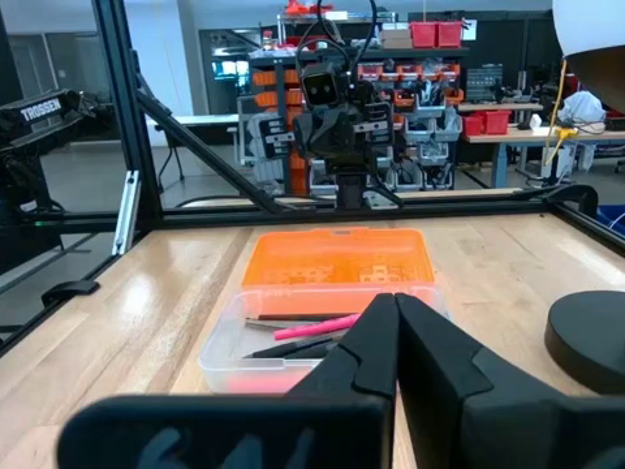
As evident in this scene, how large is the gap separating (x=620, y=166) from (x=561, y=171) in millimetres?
1071

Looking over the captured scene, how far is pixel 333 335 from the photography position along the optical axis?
399 mm

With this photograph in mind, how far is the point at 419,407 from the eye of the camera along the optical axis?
0.254 ft

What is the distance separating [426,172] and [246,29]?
2.991 m

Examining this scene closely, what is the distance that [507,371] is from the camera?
62mm

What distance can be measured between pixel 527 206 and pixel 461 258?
0.249 metres

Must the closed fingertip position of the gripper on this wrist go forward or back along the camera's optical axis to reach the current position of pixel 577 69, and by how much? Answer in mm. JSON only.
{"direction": "forward", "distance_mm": 177}

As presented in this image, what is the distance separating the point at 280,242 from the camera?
0.535 m

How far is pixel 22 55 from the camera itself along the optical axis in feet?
14.073

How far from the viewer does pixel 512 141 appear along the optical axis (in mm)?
2102

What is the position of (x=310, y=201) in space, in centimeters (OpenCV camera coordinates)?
(-0.1, -6.4, 81.4)

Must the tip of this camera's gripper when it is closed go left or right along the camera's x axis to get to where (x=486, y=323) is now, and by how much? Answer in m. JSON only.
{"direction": "right", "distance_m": 0.155}

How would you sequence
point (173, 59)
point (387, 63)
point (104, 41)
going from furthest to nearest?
point (173, 59), point (387, 63), point (104, 41)

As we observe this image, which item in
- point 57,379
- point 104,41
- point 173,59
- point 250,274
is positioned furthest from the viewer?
point 173,59

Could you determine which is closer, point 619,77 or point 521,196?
point 619,77

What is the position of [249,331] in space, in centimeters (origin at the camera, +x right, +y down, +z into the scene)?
(-6.3, 9.8, 43.2)

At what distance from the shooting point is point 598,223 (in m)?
0.599

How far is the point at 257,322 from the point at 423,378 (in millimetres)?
383

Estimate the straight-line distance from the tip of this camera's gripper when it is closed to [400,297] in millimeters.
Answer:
8

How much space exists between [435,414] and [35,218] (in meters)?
0.874

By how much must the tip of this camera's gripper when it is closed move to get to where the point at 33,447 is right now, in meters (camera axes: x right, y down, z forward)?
(-0.218, 0.132, 0.208)

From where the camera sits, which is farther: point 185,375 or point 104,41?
point 104,41

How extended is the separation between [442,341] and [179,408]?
5.2 centimetres

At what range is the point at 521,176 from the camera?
11.023 feet

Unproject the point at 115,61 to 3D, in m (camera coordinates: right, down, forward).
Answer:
(-0.298, -0.263, 0.668)

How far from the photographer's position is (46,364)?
0.408 m

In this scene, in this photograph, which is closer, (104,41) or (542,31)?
(104,41)
